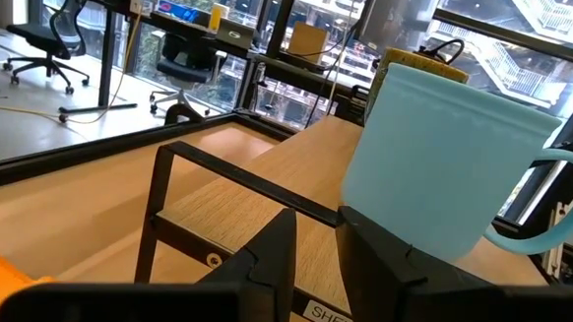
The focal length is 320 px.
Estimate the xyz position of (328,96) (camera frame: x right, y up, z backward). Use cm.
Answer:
(14.2, 21.7, -109.2)

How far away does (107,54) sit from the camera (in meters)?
2.471

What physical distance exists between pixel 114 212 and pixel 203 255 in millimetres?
282

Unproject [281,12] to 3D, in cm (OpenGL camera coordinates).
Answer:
(-1.9, 51.3, -111.0)

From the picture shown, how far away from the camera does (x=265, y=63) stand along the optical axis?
1.145 metres

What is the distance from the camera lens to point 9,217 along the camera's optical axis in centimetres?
30.8

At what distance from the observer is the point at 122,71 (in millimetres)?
2933

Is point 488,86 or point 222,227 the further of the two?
point 488,86

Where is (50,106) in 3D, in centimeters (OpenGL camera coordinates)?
(-177.8, 40.7, -238.7)

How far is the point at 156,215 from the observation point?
14.4 centimetres

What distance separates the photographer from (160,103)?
303.5 centimetres

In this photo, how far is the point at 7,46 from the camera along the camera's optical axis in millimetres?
3055

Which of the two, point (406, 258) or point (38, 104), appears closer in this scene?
point (406, 258)

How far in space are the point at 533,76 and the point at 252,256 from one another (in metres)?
3.151

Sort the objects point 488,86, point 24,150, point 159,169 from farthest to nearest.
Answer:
point 488,86
point 24,150
point 159,169

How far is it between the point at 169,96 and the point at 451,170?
3.198 m

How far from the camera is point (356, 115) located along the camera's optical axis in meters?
1.039

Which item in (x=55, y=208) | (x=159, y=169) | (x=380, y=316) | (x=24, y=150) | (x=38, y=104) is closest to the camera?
(x=380, y=316)

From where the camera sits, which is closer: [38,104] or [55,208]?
[55,208]

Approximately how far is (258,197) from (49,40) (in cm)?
319.1

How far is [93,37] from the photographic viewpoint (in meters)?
2.936

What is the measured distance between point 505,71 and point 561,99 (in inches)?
18.57
